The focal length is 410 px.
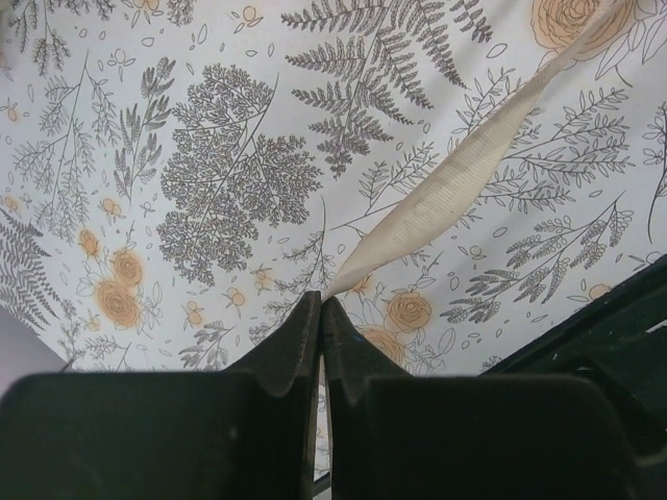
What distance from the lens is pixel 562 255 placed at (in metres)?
0.214

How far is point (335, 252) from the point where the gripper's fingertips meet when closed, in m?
0.110

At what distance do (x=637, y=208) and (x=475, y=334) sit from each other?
106 mm

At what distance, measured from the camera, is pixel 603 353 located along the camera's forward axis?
23.1cm

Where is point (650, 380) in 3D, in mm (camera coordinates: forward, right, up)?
(228, 184, -72)

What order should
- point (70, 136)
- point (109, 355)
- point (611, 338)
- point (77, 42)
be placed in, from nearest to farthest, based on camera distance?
point (611, 338), point (77, 42), point (70, 136), point (109, 355)

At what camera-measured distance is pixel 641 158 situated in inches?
7.36

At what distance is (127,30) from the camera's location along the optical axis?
0.804ft

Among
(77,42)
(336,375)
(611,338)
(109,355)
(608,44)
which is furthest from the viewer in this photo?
(109,355)

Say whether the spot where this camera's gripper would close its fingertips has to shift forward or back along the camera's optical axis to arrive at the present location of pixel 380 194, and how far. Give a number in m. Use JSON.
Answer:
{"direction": "forward", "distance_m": 0.084}

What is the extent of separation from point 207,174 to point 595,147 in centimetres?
21.7

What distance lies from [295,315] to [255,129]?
0.521 feet

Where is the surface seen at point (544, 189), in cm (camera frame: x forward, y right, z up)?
(20.5, 11.1, 3.3)

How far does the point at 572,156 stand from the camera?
7.69 inches

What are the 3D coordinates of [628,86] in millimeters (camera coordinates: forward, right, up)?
(178, 134, 74)

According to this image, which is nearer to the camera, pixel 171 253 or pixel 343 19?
pixel 343 19

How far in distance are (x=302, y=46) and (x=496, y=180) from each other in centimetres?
12.4

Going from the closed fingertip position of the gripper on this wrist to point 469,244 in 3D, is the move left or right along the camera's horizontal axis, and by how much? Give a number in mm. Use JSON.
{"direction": "right", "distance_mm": 82}

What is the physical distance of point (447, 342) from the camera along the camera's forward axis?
0.255 m

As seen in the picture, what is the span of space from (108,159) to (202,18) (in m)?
0.123

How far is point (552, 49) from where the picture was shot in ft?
0.597

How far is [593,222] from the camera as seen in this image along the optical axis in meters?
0.203

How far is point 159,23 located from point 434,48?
6.26 inches

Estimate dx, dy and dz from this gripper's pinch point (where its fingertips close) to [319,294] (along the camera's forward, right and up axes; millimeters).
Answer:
(-7, -1, 4)

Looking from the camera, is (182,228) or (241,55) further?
(182,228)

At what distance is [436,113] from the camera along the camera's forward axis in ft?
0.681

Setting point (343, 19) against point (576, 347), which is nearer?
point (343, 19)
